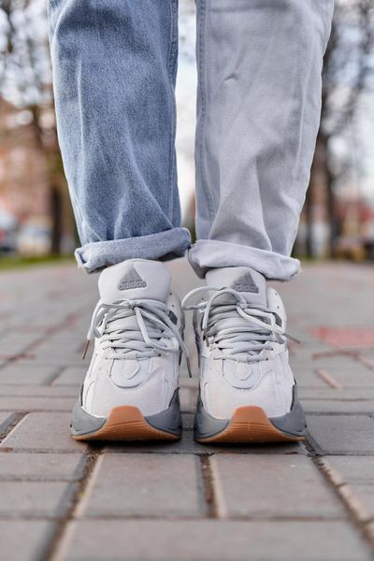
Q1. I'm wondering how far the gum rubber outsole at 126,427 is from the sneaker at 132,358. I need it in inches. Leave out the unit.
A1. 3.2

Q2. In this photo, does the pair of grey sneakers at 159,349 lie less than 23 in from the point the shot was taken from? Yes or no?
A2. no

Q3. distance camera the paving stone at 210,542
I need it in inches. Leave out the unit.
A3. 33.5

